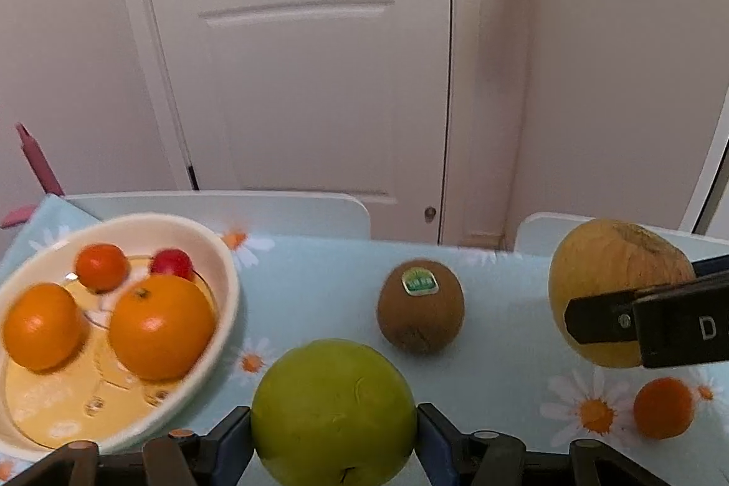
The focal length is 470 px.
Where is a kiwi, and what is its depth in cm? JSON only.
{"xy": [421, 306], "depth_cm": 24.7}
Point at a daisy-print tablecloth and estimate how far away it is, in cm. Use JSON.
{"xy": [498, 377], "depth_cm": 25.2}
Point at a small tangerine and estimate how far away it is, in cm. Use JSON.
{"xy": [102, 265], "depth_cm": 29.8}
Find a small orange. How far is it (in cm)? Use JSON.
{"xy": [663, 407], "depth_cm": 19.7}
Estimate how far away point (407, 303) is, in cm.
25.0
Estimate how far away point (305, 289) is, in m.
0.310
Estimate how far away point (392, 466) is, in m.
0.129
